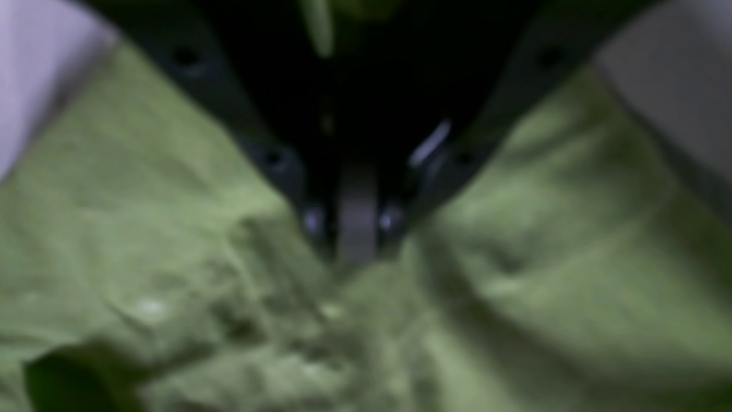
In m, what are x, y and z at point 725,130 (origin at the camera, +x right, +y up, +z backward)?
(0.074, 0.016, -0.101)

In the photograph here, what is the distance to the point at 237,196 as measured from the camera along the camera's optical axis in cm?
13.2

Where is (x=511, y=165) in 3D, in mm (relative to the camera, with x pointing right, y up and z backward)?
(36, 10, -114)

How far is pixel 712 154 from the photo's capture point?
4.05 inches

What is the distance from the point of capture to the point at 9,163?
0.147m

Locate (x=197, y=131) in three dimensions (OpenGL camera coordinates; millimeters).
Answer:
(-46, 20, -128)

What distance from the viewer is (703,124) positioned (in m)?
0.102

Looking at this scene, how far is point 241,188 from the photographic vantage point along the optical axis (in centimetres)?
13.1

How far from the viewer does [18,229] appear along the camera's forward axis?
146 mm

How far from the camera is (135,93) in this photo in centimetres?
12.9

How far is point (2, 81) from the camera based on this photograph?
14.3 cm

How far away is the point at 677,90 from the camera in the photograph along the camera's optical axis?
102 millimetres
